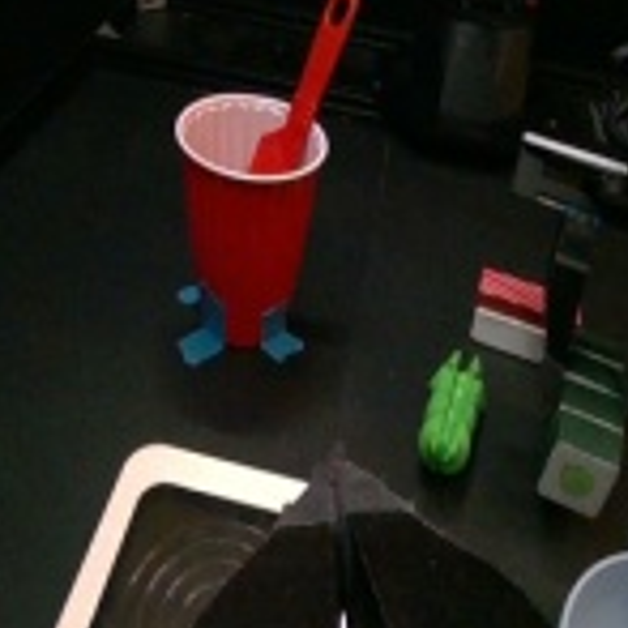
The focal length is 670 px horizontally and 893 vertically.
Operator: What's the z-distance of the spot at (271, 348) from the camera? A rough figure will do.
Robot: Close to 19 in.
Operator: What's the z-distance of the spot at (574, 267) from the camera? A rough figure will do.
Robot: Close to 15 in.
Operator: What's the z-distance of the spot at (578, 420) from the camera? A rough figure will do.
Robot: Close to 15 in.
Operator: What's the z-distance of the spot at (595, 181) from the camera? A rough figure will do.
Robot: Close to 14 in.
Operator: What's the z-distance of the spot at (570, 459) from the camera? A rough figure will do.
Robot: Close to 15 in.
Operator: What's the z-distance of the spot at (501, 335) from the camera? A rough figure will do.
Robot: Close to 20 in.
